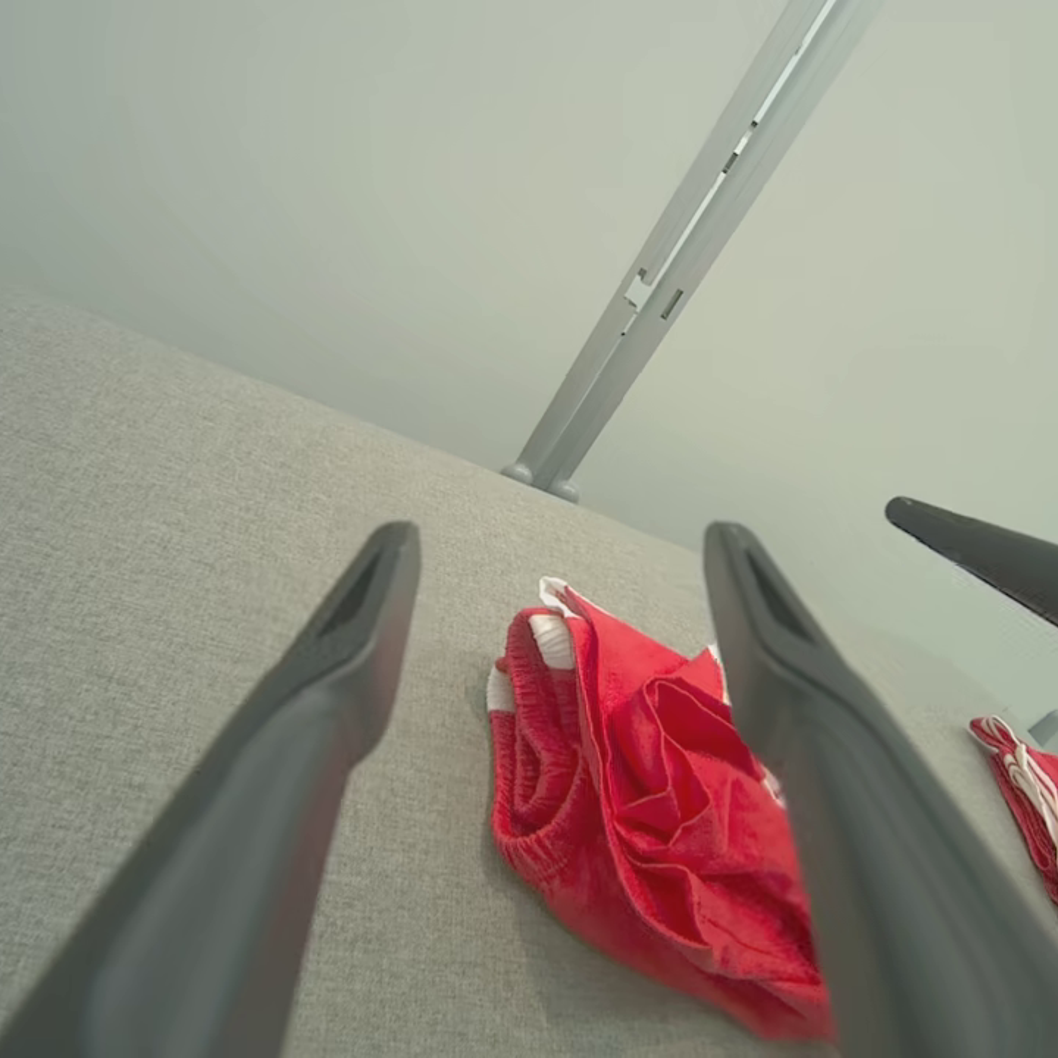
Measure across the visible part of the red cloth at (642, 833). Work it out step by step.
Actual size: about 15.6 cm
Edge pixels: (543, 609), (719, 1005)
Size in the image = sqrt((719 - 543)^2 + (1005 - 609)^2) = 433 px
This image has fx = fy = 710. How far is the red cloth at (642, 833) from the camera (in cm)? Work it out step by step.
Depth = focal length * actual size / size in the image = 710 * 15.6 / 433 = 25.6 cm
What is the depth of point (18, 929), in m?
0.182
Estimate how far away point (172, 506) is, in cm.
32.4
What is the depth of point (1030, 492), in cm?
92.3
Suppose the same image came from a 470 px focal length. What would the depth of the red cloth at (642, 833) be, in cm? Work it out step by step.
Depth = focal length * actual size / size in the image = 470 * 15.6 / 433 = 16.9 cm
